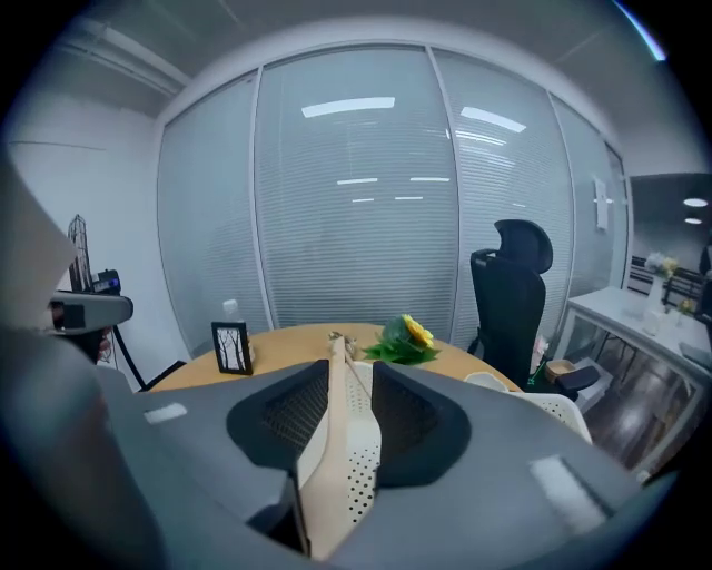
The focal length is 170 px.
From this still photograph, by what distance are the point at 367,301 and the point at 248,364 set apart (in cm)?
61.5

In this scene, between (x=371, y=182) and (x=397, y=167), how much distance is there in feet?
0.486

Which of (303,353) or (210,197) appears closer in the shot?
(303,353)

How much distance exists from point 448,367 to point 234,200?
1243 millimetres

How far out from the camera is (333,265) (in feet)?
2.783

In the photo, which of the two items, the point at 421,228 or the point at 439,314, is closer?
the point at 421,228

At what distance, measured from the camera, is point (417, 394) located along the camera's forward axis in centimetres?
6.3

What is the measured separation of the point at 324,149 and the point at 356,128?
19.5 centimetres

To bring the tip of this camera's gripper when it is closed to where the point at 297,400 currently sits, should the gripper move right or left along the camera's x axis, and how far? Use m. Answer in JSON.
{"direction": "left", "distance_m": 0.020}

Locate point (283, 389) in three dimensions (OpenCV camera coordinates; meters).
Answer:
(-0.032, 0.049, 0.066)

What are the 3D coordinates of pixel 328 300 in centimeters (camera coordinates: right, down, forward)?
(-12.9, 9.7, 89.6)

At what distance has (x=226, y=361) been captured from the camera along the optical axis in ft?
1.296

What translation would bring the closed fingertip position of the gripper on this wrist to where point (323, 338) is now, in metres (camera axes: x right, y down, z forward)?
(-0.102, 0.156, 0.489)

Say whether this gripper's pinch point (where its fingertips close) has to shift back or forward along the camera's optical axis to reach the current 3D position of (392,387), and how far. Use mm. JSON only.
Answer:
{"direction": "back", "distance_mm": 26}

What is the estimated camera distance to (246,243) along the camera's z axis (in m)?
0.860

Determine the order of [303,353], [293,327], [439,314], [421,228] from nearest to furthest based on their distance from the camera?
[303,353] → [293,327] → [421,228] → [439,314]

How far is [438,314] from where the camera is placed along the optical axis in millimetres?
853

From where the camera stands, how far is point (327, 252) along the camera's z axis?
0.835m

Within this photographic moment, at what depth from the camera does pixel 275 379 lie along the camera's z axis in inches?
2.91

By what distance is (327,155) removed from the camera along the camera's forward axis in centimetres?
71.5

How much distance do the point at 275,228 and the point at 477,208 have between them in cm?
105.6

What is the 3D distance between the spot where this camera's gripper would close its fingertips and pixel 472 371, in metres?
0.429

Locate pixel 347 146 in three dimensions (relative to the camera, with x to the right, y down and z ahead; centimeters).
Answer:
(-2.5, -66.3, 69.4)

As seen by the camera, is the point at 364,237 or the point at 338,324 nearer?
the point at 338,324

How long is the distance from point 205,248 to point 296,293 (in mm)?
719

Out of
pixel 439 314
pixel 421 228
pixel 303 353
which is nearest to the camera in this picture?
pixel 303 353

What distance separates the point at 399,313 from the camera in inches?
34.35
